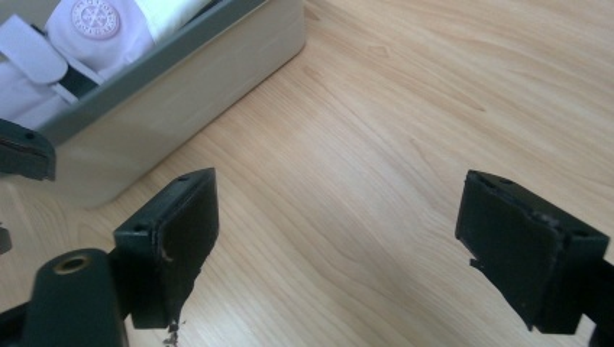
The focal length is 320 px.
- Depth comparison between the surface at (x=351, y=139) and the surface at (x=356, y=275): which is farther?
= surface at (x=351, y=139)
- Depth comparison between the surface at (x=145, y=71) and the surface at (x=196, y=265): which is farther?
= surface at (x=145, y=71)
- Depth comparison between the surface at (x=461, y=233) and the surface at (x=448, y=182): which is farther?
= surface at (x=448, y=182)
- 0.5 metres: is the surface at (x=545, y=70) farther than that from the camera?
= No
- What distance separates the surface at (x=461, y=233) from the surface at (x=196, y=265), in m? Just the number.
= 0.077
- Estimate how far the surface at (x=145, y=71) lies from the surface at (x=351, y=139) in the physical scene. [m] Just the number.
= 0.147
